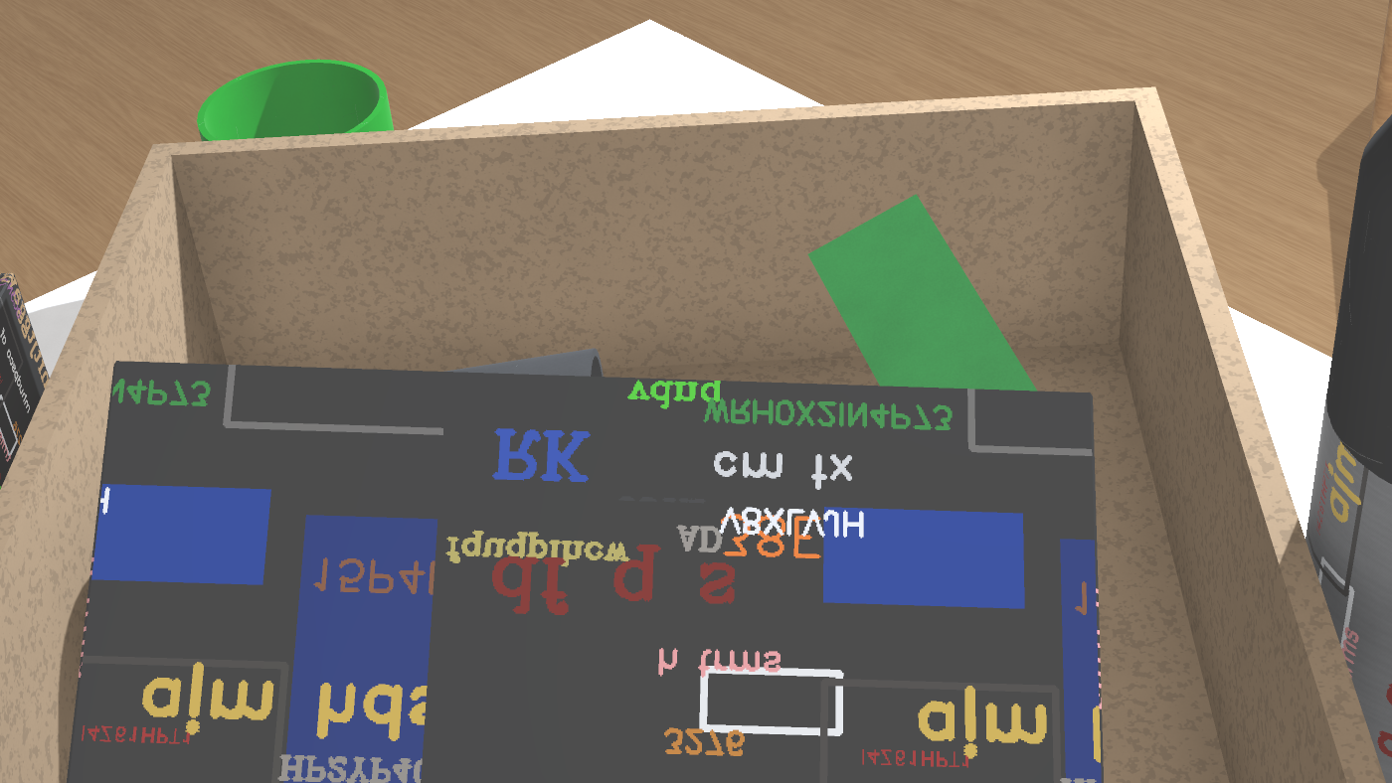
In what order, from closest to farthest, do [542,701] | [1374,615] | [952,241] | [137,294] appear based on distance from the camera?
[542,701] < [1374,615] < [137,294] < [952,241]

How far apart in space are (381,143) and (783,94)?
1.004 ft

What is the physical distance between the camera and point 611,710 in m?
0.513

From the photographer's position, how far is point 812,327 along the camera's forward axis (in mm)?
858

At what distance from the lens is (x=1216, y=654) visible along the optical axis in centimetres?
67.9

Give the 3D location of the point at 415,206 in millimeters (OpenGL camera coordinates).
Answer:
(-114, 75, -824)

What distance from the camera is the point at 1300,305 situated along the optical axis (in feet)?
7.206

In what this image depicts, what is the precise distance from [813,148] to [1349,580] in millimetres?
304

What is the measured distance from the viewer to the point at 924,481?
1.744 feet

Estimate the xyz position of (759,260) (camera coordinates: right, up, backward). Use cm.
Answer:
(2.6, 5.4, -83.8)

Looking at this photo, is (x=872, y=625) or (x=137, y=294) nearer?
(x=872, y=625)

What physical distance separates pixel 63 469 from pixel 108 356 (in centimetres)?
6.3

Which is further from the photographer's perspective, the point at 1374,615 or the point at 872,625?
the point at 1374,615

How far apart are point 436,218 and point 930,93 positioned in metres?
1.860

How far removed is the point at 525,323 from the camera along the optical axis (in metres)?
0.859

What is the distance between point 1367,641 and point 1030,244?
0.934 feet

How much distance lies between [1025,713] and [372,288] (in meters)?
0.419

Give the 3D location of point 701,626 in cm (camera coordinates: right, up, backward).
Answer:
(0.1, -6.0, -51.9)

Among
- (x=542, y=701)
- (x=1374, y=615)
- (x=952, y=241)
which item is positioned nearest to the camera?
(x=542, y=701)

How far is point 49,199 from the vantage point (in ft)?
8.435

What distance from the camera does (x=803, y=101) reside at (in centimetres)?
104.8

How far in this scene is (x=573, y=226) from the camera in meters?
0.829
